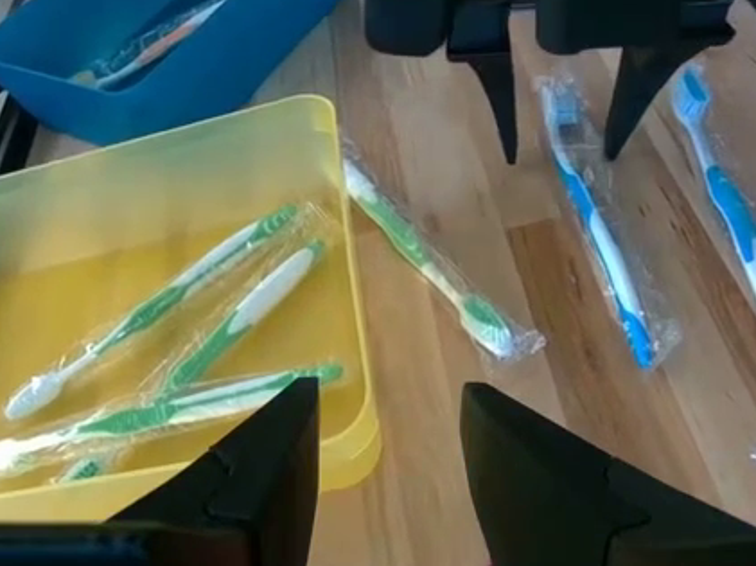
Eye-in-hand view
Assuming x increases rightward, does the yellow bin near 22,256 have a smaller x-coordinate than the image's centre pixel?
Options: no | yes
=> yes
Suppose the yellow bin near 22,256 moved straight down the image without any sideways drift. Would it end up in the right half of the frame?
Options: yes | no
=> no
